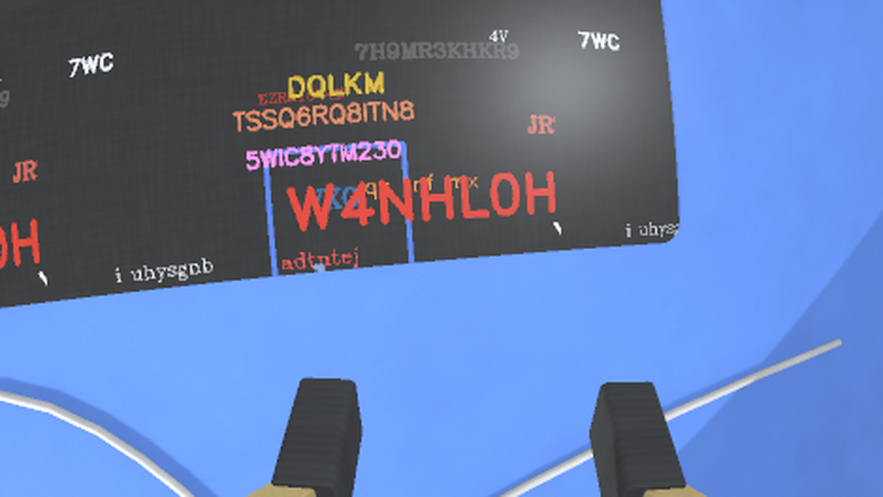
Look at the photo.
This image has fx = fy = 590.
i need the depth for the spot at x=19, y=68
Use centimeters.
16.9
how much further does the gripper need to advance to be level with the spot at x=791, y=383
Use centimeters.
12.7
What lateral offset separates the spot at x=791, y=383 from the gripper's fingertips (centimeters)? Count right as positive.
+17.4
